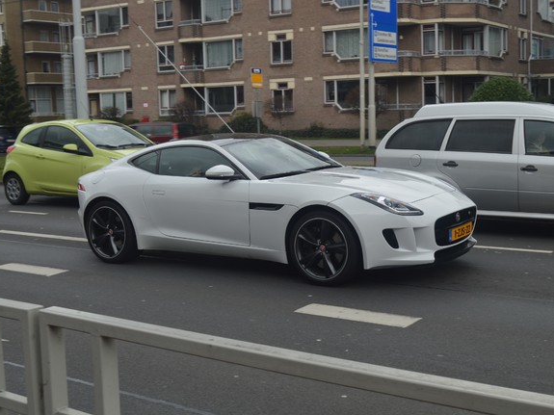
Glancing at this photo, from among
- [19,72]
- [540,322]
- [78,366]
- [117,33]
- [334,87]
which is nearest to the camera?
[78,366]

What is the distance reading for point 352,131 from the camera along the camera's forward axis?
47.9 meters

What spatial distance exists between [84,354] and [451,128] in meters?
7.49

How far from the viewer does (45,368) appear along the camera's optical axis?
10.2ft

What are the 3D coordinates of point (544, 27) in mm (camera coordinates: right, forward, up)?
(18736, 57479, 12603)

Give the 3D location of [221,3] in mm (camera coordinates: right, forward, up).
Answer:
(-3656, 53851, 13365)

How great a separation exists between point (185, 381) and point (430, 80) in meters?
43.6

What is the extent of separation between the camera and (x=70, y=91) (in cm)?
2895

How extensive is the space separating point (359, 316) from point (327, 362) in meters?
4.44

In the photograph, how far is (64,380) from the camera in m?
3.15

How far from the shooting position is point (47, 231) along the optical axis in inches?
502

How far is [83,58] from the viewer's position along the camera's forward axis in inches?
948

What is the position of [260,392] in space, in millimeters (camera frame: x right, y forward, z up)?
(-98, 4935, -1109)

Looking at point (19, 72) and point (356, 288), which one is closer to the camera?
point (356, 288)

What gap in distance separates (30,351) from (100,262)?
22.5ft

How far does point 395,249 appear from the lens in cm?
761

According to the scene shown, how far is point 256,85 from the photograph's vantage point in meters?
30.1

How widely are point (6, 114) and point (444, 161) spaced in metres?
56.2

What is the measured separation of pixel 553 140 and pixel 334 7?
39304mm

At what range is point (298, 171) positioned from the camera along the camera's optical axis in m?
8.84

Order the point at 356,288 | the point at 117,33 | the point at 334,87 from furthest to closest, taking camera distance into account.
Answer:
the point at 117,33 → the point at 334,87 → the point at 356,288

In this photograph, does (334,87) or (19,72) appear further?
(19,72)

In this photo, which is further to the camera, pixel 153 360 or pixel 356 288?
pixel 356 288
